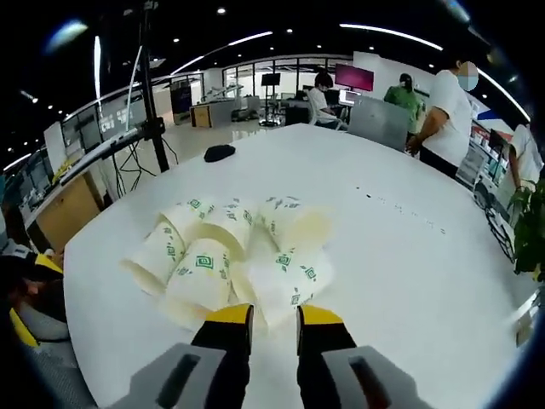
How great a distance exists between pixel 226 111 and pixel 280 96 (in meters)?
1.442

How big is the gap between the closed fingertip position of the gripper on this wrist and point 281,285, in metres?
0.010

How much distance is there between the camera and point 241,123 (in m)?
4.192

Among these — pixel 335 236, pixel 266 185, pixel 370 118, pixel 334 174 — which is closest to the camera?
pixel 335 236

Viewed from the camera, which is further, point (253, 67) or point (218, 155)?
point (253, 67)

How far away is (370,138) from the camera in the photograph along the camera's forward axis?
1126 millimetres

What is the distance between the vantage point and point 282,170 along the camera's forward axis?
1.398 feet

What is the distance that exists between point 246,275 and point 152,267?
101 millimetres

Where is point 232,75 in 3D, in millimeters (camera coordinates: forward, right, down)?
(4162, -1266, -4417)

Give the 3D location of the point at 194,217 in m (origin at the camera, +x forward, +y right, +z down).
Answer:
(0.210, -0.100, 0.000)

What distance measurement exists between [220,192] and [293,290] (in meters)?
0.274

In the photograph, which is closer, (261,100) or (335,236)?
(335,236)

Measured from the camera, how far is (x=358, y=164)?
1.588 feet

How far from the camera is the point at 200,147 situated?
2.835m

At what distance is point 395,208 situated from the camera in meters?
0.317

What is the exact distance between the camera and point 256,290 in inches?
5.01

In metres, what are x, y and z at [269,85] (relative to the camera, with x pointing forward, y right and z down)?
(2.933, -0.085, -2.693)

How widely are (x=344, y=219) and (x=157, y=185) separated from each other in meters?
0.450

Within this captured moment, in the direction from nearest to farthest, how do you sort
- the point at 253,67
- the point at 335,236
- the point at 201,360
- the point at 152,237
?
1. the point at 201,360
2. the point at 152,237
3. the point at 335,236
4. the point at 253,67

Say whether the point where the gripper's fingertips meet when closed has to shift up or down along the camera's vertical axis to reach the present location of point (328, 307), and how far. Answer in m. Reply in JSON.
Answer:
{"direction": "down", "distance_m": 0.046}

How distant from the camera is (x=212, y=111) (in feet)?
12.072

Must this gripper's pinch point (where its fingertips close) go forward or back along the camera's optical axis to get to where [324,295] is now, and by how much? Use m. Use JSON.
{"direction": "forward", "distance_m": 0.062}

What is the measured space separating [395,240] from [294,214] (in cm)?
19.2

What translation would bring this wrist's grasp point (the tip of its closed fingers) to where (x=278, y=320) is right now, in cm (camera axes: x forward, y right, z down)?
(0.4, -0.8, 3.0)

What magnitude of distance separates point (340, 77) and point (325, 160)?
2.245 meters

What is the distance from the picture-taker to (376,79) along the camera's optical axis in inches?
93.03
